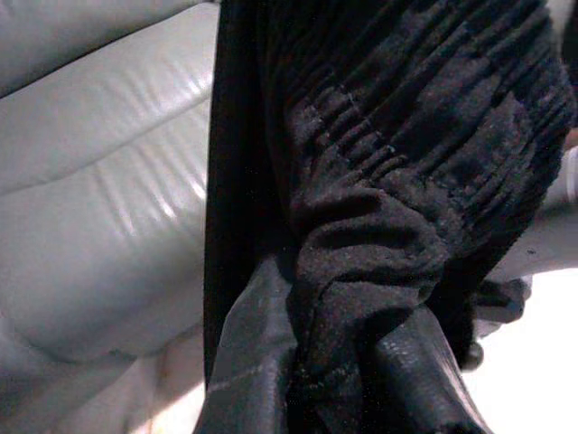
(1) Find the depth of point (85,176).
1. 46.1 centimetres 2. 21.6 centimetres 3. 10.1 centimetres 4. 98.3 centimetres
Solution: 1. 46.1 centimetres
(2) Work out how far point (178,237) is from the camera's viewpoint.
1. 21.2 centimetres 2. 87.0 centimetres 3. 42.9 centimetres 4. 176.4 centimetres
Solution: 3. 42.9 centimetres
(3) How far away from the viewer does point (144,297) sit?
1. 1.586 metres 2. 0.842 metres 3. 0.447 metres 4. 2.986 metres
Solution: 3. 0.447 metres
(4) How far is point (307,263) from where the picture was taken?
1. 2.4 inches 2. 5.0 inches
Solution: 1. 2.4 inches
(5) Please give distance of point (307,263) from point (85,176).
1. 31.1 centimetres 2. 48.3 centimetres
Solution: 2. 48.3 centimetres
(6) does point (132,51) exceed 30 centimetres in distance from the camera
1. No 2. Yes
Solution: 2. Yes
